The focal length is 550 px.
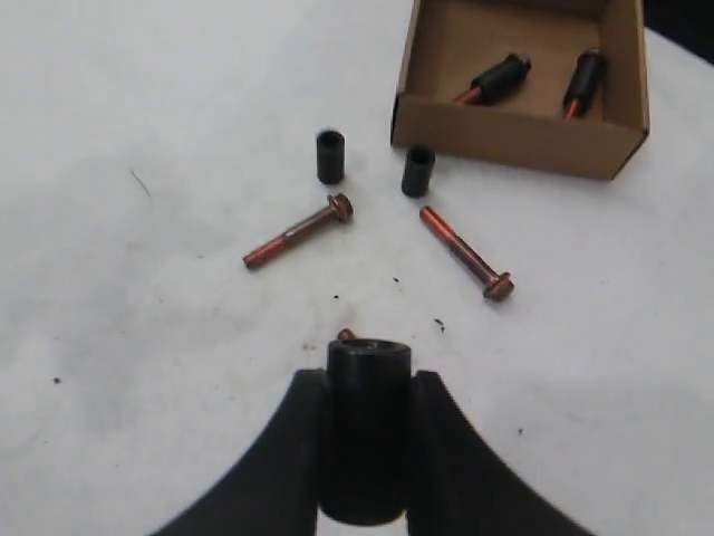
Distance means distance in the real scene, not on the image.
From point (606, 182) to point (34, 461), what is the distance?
35.5 cm

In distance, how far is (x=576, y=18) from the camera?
0.394 m

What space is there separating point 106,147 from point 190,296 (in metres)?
0.109

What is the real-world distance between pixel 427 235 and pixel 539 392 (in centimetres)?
10.7

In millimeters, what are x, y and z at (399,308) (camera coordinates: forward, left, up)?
(306, -20, -38)

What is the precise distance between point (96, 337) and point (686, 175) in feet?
1.208

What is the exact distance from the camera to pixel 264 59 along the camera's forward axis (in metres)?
0.360

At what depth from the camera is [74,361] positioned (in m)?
0.282

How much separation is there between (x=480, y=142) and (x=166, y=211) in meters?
0.191

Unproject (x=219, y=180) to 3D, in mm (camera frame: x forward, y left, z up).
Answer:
(326, 87, 37)

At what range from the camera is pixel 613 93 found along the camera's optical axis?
0.352 metres

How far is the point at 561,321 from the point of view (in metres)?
0.311

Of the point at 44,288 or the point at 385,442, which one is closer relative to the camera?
the point at 385,442

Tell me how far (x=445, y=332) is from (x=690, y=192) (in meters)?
0.188

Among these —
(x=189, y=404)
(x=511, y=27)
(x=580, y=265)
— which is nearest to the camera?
(x=189, y=404)

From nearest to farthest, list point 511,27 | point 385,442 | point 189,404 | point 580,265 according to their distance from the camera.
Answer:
1. point 385,442
2. point 189,404
3. point 580,265
4. point 511,27

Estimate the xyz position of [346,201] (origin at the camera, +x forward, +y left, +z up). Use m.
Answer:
(0.313, 0.010, 0.024)

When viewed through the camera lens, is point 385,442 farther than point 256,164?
No

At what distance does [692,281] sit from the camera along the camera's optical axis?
0.326 metres

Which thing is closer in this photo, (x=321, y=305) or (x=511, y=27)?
(x=321, y=305)

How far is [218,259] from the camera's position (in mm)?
308

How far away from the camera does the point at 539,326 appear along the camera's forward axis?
1.012 feet

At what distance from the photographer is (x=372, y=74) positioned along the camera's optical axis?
0.363 meters
